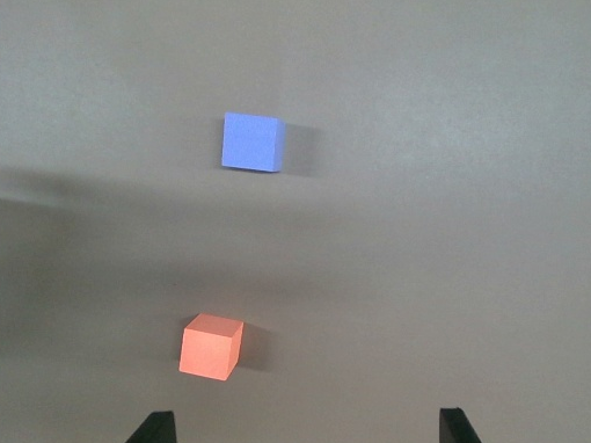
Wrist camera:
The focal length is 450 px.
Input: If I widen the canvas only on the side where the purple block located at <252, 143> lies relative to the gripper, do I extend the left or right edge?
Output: left
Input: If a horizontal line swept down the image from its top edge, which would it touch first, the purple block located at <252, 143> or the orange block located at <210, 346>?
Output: the purple block
